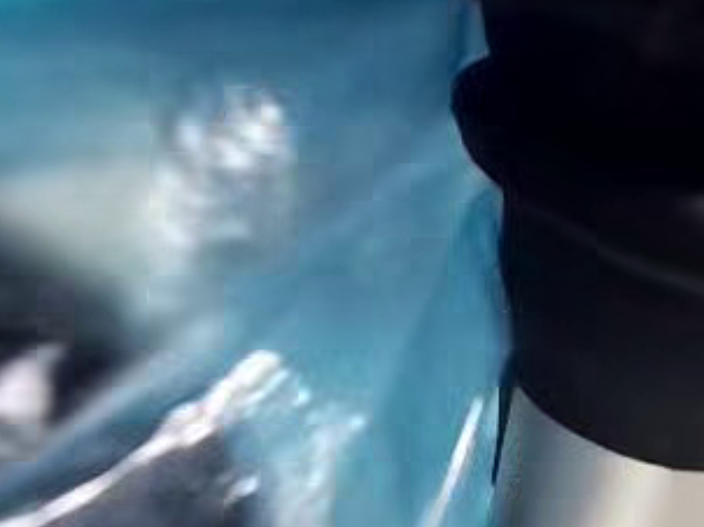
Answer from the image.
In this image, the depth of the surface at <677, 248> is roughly 90 millimetres.
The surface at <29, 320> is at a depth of 188 millimetres.
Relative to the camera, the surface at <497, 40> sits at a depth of 82 millimetres.
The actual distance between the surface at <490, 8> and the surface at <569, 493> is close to 71 millimetres.
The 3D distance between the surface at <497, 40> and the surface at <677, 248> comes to 37 millimetres.
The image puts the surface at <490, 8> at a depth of 79 millimetres.
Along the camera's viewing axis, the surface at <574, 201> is 84 millimetres out.
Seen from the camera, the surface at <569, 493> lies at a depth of 104 millimetres.
